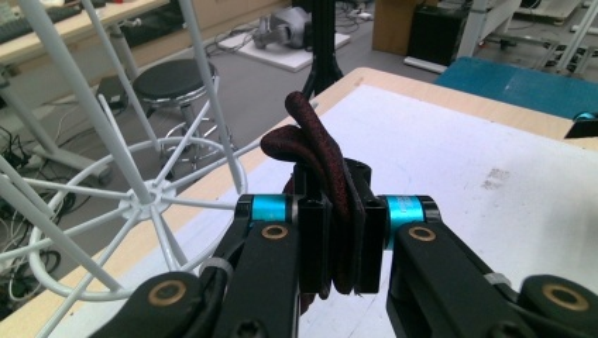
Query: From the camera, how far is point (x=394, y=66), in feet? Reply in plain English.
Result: The image puts point (x=394, y=66) at a depth of 7.0 ft.
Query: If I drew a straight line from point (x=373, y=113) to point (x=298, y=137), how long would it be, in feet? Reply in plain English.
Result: The segment joining point (x=373, y=113) and point (x=298, y=137) has a length of 1.6 ft.
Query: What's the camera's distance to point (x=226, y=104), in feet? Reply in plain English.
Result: Along the camera's viewing axis, point (x=226, y=104) is 6.2 ft out.
